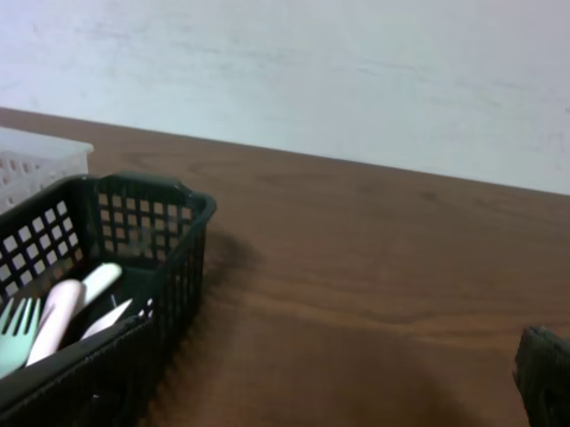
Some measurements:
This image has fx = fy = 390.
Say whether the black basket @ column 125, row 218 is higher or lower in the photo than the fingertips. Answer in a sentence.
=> The black basket @ column 125, row 218 is higher in the photo.
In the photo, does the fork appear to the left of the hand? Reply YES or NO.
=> YES
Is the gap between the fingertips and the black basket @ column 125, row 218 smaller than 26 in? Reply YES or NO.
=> YES
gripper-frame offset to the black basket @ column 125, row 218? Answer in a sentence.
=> The gripper should go 7.0 in to the left, 2.7 in down and 8.7 in forward.
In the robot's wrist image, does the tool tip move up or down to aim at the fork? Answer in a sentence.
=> The gripper should go down.
